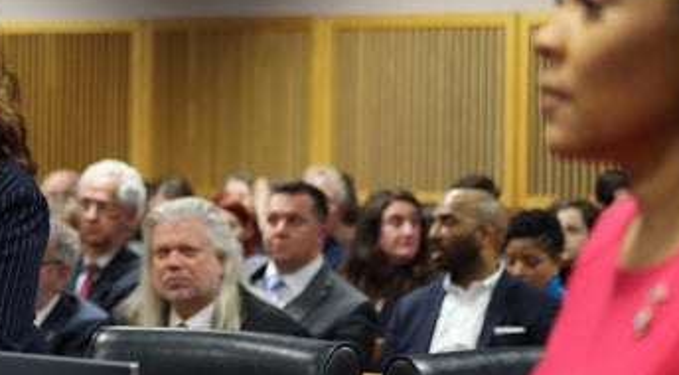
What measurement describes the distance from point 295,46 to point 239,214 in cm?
314

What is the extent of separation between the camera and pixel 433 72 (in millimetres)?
11919

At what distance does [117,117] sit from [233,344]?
9.87 meters

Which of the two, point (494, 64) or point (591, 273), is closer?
point (591, 273)

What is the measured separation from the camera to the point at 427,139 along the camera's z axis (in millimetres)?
11922

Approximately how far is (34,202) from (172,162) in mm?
9691

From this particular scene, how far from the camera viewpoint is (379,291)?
28.6 feet

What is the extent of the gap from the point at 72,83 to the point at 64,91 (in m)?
0.08

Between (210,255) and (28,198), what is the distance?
11.3 ft

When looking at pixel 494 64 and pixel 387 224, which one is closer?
pixel 387 224

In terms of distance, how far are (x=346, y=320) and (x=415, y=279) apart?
1.57 meters

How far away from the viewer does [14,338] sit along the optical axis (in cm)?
290

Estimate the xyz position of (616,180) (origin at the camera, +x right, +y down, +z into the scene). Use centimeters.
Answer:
(127, -3, 908)

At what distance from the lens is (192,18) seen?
12.6m

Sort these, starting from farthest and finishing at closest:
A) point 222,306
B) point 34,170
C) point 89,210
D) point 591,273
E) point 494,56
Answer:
1. point 494,56
2. point 89,210
3. point 222,306
4. point 34,170
5. point 591,273

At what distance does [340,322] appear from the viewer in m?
7.20

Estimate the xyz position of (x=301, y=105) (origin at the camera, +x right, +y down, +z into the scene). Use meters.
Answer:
(-0.24, -0.51, 12.32)

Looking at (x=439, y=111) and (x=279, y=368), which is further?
(x=439, y=111)

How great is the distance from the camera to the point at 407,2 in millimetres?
11951

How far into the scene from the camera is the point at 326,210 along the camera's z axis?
824 cm

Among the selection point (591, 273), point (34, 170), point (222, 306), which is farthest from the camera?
point (222, 306)

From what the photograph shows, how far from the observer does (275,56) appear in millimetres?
12347

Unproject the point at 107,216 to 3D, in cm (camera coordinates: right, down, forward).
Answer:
(-99, 12, 849)
